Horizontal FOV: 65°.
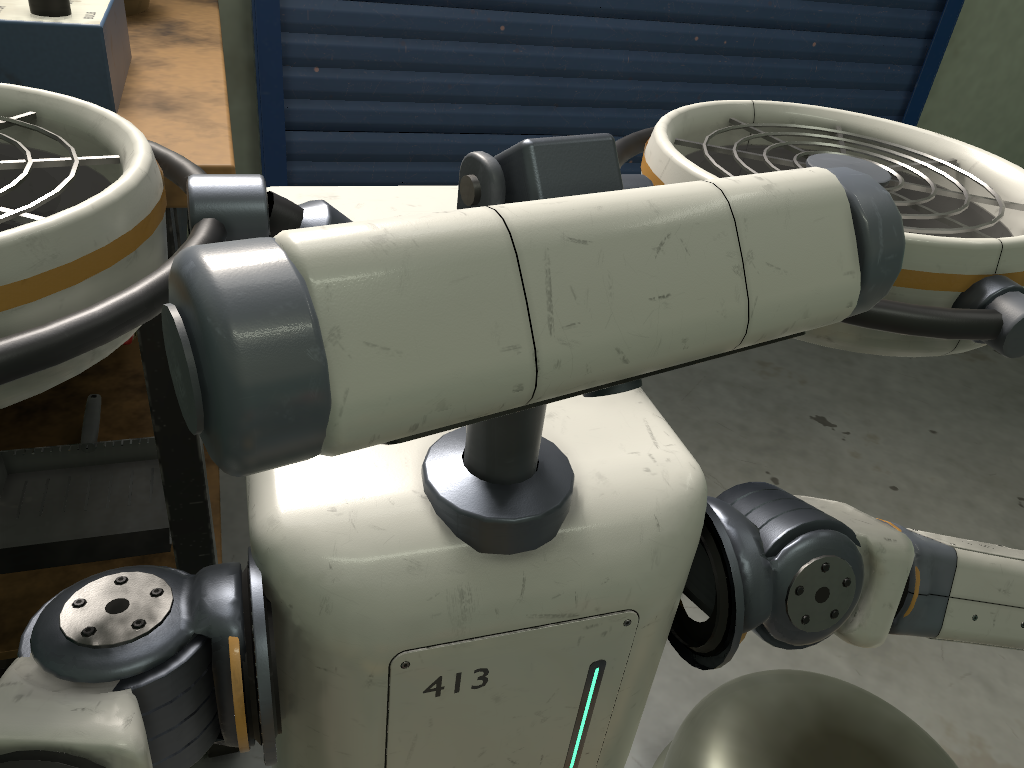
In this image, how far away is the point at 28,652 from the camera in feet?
1.180

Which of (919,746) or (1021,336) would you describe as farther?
(919,746)

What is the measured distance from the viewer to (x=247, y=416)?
22.1 centimetres

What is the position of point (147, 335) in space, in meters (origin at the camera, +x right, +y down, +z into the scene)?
(-0.353, -0.047, 0.785)

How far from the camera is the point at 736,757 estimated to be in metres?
1.060

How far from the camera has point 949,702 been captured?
140.3cm

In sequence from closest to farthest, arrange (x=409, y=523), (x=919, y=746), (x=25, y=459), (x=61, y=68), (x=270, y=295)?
(x=270, y=295), (x=409, y=523), (x=61, y=68), (x=919, y=746), (x=25, y=459)

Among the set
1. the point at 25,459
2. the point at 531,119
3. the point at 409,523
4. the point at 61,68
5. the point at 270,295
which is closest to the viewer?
the point at 270,295

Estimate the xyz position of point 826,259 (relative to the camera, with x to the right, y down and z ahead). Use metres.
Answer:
(0.131, -0.052, 0.339)

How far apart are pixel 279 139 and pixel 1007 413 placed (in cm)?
203.0

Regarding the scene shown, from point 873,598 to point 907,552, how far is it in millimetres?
35

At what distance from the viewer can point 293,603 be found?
1.242ft

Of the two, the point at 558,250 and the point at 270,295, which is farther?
the point at 558,250

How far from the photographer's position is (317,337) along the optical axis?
0.227m

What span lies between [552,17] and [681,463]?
5.482 ft

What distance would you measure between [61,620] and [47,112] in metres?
0.314

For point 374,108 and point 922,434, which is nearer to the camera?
point 374,108

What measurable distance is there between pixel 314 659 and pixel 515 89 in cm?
175.4

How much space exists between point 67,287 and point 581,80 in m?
1.793

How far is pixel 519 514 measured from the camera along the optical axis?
390mm

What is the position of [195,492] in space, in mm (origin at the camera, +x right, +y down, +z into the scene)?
(-354, 121, 905)

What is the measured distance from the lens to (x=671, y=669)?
139.6 cm

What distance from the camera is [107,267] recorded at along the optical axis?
0.381 m
